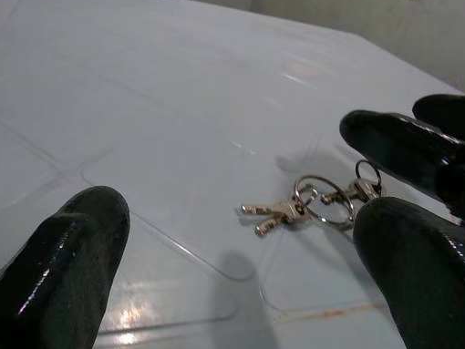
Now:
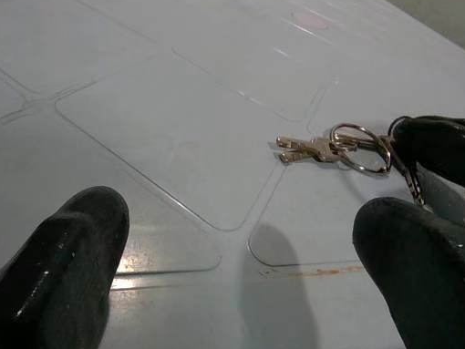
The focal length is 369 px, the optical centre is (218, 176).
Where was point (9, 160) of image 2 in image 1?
hidden
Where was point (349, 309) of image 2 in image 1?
[355, 346]
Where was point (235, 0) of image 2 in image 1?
[231, 56]
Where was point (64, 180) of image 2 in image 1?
hidden
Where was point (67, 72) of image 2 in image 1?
[88, 141]
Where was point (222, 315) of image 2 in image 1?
out of view
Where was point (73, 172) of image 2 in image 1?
hidden
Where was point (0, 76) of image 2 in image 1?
[32, 149]
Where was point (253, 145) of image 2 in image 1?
[257, 197]
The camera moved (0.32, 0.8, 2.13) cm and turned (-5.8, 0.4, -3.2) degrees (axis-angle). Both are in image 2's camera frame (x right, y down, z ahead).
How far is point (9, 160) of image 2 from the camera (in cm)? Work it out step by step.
In image 1: hidden, so can't triangulate
Depth ≈ 13.6 cm
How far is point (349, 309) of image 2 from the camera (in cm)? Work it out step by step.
In image 1: (355, 346)
Lens distortion: small
With the camera's turn undone = (355, 346) rotated by (5.8, -0.4, 3.2) degrees = (338, 309)
Shift in x = 338 - 349 = -11 px
Pixels from centre = 338 - 218 = 120 px
Depth = (focal length * move right - pixels from centre * move ahead) / shift = (369 * 0.32 - 120 * 2.13) / (-11) = (118.08 - 255.6) / (-11) = -137.52 / (-11) = 12.5 cm
